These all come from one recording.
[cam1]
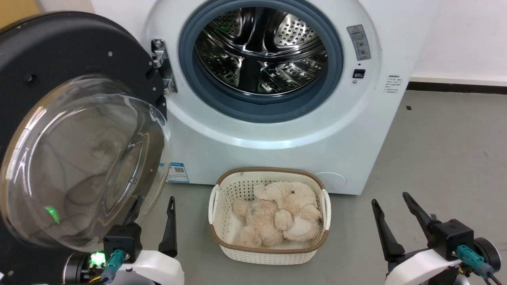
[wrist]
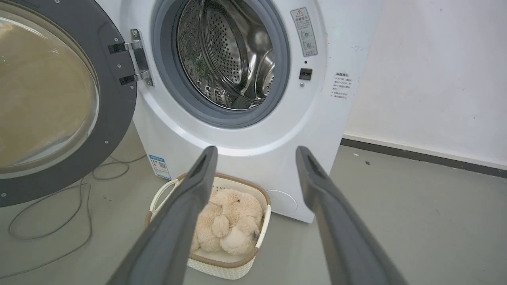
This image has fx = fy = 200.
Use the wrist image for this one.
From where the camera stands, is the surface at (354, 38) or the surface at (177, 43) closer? the surface at (354, 38)
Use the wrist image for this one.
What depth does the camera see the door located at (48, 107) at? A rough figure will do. 36 centimetres
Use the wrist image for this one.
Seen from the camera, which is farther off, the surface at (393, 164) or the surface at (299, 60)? the surface at (393, 164)
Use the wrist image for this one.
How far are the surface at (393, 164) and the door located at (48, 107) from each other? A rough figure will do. 117 centimetres
